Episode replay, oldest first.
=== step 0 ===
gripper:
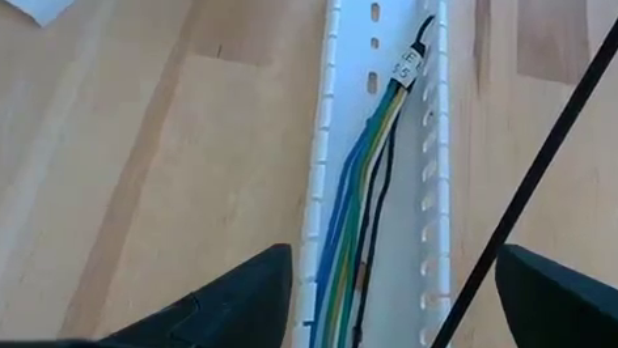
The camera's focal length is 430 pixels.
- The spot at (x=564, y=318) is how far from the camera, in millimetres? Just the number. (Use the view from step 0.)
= 72
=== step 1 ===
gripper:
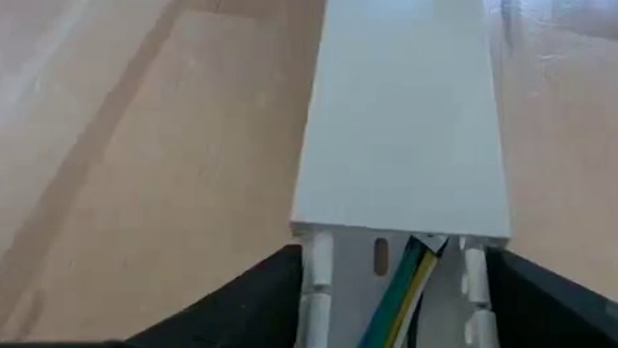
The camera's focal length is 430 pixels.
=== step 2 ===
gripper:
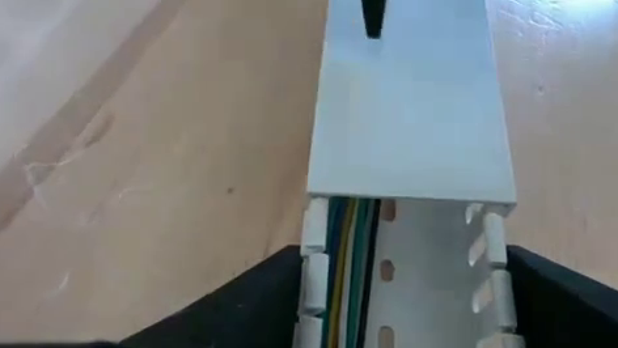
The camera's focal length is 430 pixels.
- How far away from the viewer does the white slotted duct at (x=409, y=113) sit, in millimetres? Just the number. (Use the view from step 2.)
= 109
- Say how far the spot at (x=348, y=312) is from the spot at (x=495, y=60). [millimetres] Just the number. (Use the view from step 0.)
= 158
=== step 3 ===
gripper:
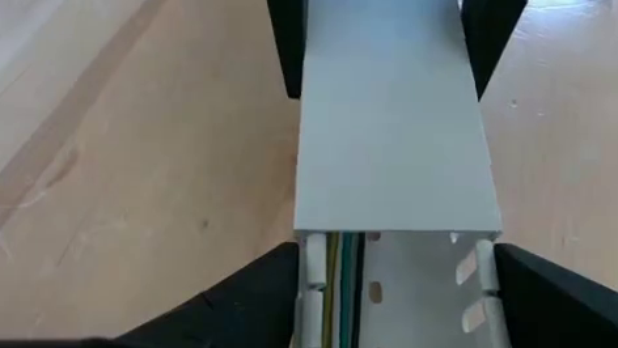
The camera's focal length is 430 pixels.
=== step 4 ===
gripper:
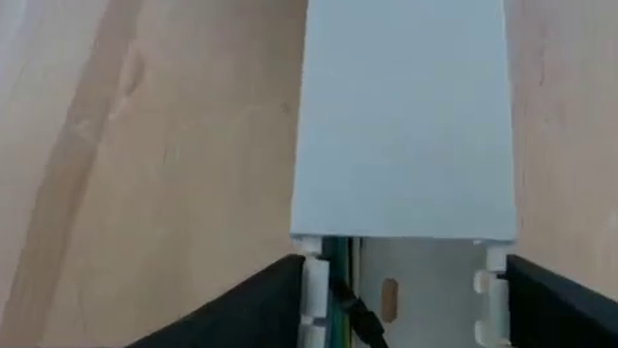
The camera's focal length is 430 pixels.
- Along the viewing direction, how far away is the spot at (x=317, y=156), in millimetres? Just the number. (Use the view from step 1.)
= 104
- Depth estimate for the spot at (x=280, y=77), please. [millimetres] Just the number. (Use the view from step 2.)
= 185
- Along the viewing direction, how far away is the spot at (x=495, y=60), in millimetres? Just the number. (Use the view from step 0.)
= 230
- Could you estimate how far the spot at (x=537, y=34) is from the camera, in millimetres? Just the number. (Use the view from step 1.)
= 190
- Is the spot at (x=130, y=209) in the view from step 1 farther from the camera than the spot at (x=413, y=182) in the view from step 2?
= yes
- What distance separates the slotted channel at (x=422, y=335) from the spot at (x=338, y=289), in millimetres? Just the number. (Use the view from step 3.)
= 48
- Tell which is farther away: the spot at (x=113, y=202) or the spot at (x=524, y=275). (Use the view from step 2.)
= spot at (x=113, y=202)
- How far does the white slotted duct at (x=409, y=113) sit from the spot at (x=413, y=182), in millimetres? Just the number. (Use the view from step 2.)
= 20
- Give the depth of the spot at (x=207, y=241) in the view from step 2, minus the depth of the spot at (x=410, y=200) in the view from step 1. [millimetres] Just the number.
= 52
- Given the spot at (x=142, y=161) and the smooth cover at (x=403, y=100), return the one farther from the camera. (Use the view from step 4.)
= spot at (x=142, y=161)
